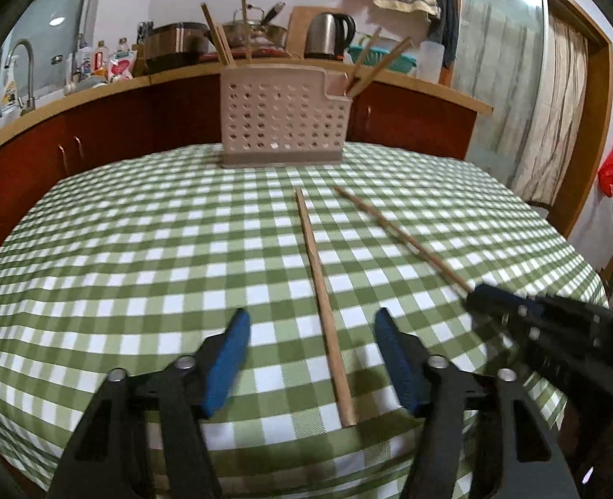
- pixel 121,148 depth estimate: 0.597 metres
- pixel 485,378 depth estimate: 0.065 metres
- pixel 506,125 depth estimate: 1.091 metres
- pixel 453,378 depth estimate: 0.064 metres
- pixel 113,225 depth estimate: 0.209 metres
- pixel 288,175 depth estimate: 0.319 metres
